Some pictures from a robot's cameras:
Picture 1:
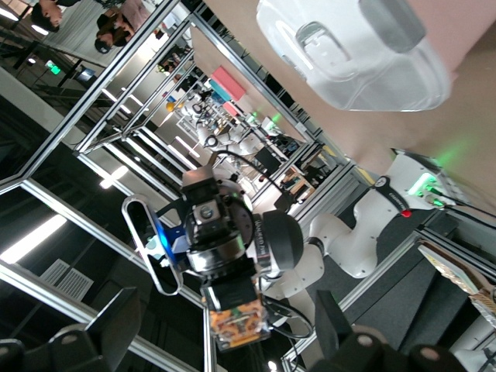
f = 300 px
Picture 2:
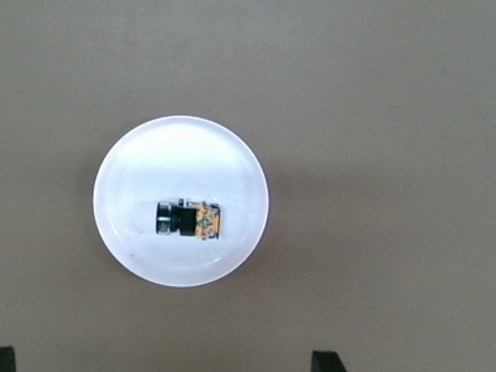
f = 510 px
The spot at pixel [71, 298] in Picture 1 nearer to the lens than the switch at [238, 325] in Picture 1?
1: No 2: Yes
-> 1
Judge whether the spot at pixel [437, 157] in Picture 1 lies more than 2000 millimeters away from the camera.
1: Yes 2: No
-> 2
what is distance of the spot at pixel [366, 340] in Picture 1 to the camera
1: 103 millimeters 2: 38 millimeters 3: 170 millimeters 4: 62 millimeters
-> 1
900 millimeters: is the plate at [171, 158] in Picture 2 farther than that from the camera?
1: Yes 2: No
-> 2
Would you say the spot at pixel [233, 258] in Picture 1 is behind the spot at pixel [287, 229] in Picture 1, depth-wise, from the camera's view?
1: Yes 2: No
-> 2
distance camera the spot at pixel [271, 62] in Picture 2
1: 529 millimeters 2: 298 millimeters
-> 1
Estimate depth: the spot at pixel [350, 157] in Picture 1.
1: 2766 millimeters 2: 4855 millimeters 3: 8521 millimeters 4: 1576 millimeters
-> 4
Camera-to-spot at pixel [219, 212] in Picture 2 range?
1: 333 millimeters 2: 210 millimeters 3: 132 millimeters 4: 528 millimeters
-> 4
